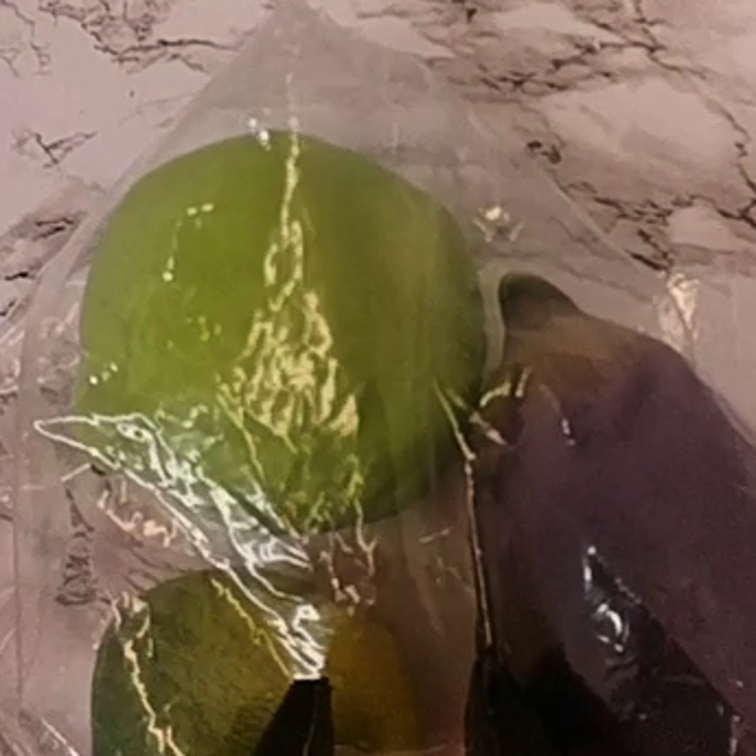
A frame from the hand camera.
Query: Which would a vertical shutter slit moving right-to-left across the frame expose first, the dark purple eggplant seen at x=630, y=621 or the round green fruit seen at x=283, y=340?
Result: The dark purple eggplant
Query: To move the view from the dark purple eggplant seen at x=630, y=621 over to the round green fruit seen at x=283, y=340, should the camera pan right or left?
Result: Left
